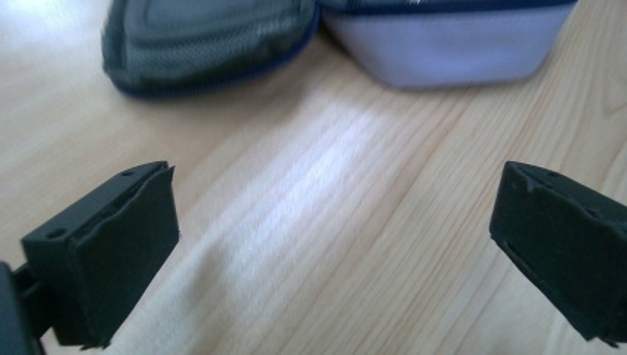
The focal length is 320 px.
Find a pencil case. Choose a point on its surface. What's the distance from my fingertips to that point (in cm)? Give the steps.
Where the fingertips would meet: at (342, 183), depth: about 11.2 cm
Pencil case: at (428, 43), depth: about 14.3 cm
Forward = object depth - fingertip depth = 14.3 - 11.2 = 3.1 cm
Right of the fingertips: about 4.1 cm
Down from the fingertips: about -6.2 cm
Distance = sqrt(forward^2 + right^2 + down^2) = sqrt(3.1^2 + 4.1^2 + (-6.2)^2) = 8.1 cm
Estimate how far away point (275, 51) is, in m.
0.132
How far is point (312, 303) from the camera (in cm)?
11.3
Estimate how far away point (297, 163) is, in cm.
13.8
